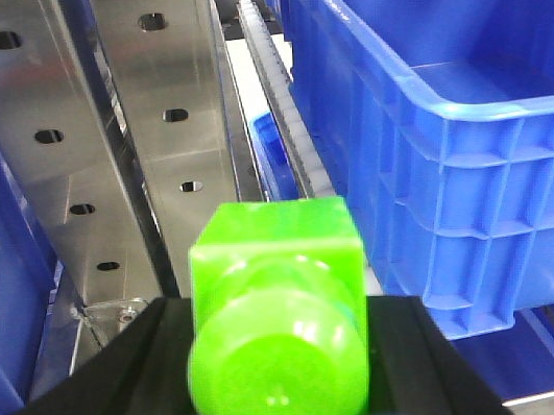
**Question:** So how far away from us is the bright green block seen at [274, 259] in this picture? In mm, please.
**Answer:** 92

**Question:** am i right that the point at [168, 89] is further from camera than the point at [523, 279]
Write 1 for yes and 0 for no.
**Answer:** 0

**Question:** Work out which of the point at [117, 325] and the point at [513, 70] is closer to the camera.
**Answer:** point at [117, 325]

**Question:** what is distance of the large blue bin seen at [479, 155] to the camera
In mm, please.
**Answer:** 253

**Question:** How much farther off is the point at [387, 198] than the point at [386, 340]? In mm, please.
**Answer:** 243

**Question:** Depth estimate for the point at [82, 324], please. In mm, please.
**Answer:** 355

